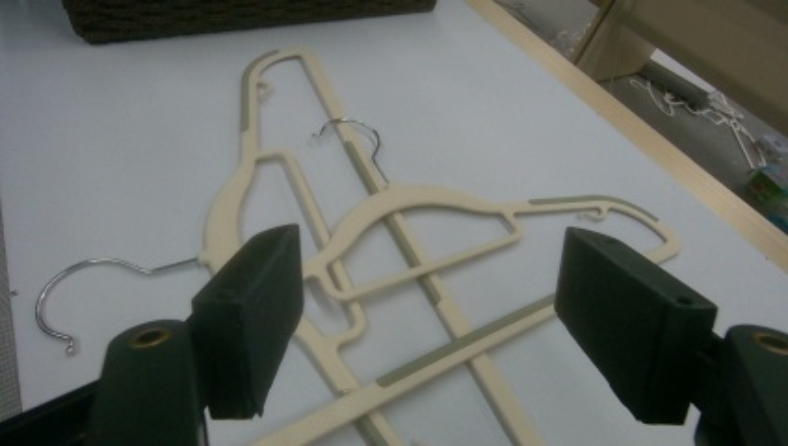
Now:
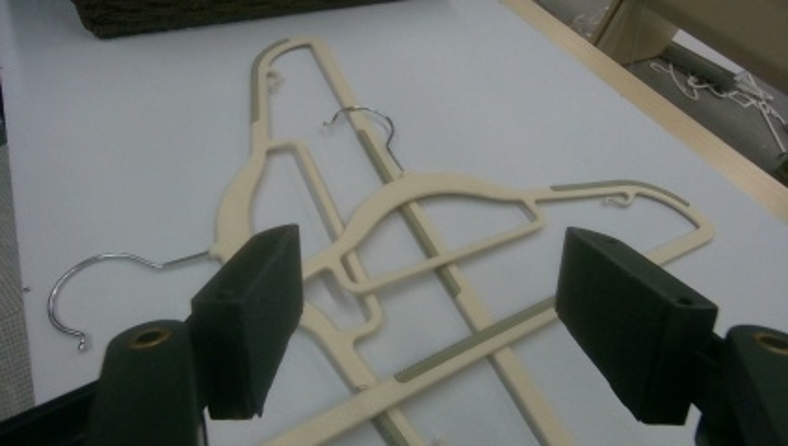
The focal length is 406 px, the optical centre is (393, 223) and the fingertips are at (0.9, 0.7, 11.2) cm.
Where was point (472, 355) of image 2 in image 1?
[452, 361]
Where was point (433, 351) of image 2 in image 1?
[413, 357]
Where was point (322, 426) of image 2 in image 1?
[306, 428]
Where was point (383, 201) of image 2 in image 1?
[369, 211]
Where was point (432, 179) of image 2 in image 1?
[416, 190]
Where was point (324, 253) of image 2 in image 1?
[310, 261]
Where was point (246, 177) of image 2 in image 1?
[235, 186]
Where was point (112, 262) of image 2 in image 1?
[101, 267]
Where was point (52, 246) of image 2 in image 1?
[41, 250]
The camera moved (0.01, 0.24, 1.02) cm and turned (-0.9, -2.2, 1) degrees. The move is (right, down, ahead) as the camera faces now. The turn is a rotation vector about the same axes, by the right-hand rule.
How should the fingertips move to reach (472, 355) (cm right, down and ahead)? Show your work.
Same point in image 1: (452, 361)
Lens distortion: small
Corrected for the turn = (452, 361) rotated by (0.9, 2.2, -1) degrees = (470, 354)
Parallax in x = 470 - 472 = -2 px, too small to triangulate
Depth by eye ≈ 21.6 cm
Right of the camera = (x - centre x) * depth / focal length = (472 - 393) * 21.6 / 406 = 4.2 cm
Down from the camera = (y - centre y) * depth / focal length = (355 - 223) * 21.6 / 406 = 7.0 cm
From the fingertips = (right, down, depth) - fingertips = (4.2, 7.0, 21.6) - (0.9, 0.7, 11.2) = (3.3, 6.3, 10.4) cm
Between the fingers? no
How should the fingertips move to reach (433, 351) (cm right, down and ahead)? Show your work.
Same point in image 1: (413, 357)
Lens distortion: small
Corrected for the turn = (413, 357) rotated by (0.9, 2.2, -1) degrees = (431, 350)
Parallax in x = 431 - 433 = -2 px, too small to triangulate
Depth by eye ≈ 21.8 cm
Right of the camera = (x - centre x) * depth / focal length = (433 - 393) * 21.8 / 406 = 2.1 cm
Down from the camera = (y - centre y) * depth / focal length = (351 - 223) * 21.8 / 406 = 6.9 cm
From the fingertips = (right, down, depth) - fingertips = (2.1, 6.9, 21.8) - (0.9, 0.7, 11.2) = (1.2, 6.2, 10.6) cm
Between the fingers? no
